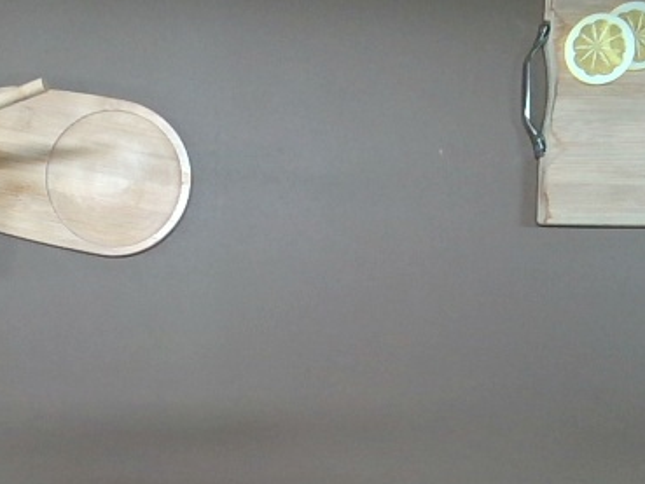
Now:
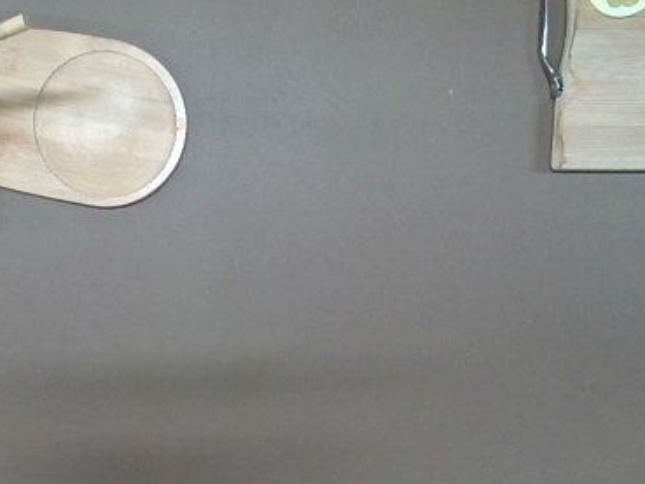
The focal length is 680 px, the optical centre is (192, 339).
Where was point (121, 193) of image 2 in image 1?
[127, 242]
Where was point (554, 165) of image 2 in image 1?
[540, 219]
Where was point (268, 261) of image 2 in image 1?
[268, 308]
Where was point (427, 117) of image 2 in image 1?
[419, 174]
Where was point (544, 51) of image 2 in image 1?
[527, 114]
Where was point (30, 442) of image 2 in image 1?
[35, 483]
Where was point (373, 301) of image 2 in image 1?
[369, 348]
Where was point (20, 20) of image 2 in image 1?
[39, 83]
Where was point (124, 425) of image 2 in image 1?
[128, 467]
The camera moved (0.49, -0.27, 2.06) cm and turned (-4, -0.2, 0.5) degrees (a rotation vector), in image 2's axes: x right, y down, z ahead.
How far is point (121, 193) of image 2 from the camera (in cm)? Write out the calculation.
Match in image 1: (127, 242)
Lens distortion: small
With the camera's turn undone = (127, 242) rotated by (4, 0.2, -0.5) degrees = (128, 194)
Disparity in x = 128 - 121 = 7 px, too small to triangulate
Estimated depth ≈ 57.6 cm
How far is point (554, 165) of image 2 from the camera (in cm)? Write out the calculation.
Match in image 1: (540, 219)
Lens distortion: small
With the camera's turn undone = (540, 219) rotated by (4, 0.2, -0.5) degrees = (547, 166)
Disparity in x = 547 - 554 = -7 px, too small to triangulate
Estimated depth ≈ 57.6 cm
